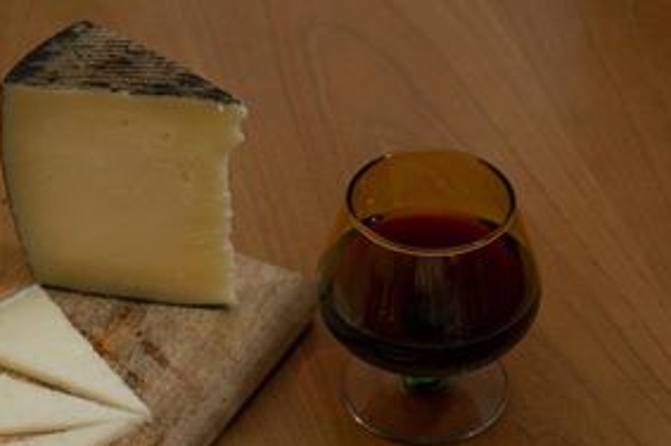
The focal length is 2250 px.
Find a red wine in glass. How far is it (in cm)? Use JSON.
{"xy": [427, 292], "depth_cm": 80.8}
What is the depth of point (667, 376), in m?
0.89
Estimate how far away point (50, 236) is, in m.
0.90
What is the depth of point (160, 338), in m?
0.89
